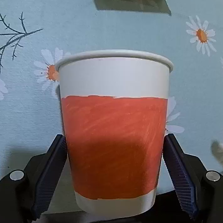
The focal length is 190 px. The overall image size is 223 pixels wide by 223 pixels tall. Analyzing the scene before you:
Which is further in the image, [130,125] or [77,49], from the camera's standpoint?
[77,49]

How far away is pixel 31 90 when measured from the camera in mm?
146

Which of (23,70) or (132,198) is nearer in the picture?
(132,198)

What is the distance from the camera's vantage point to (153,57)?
9.2 cm

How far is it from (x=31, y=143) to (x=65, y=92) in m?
0.067

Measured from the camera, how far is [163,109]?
105 millimetres

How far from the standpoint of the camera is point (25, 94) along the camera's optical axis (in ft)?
0.473

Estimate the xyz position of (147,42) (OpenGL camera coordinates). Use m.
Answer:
(0.036, 0.069, -0.184)

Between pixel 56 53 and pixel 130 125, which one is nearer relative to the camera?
pixel 130 125

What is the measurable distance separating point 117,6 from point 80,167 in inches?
6.11

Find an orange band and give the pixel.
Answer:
[113, 130]

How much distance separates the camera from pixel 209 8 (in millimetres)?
225

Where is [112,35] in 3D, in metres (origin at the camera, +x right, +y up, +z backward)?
(0.000, 0.071, -0.172)

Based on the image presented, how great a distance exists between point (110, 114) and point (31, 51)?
3.90 inches

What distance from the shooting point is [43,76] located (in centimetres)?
15.0

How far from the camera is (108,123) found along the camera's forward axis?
0.094 metres

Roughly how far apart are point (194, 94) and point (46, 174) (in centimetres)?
17.9

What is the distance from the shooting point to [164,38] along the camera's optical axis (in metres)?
0.193
